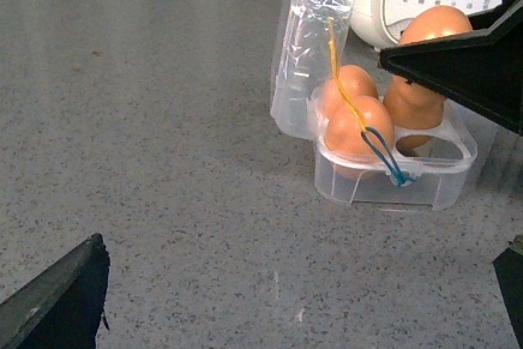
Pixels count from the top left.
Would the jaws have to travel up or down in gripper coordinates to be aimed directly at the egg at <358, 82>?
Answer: Down.
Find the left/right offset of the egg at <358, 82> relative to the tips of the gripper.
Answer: 2.2 in to the right.
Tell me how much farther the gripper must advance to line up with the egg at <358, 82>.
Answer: About 8.5 in.
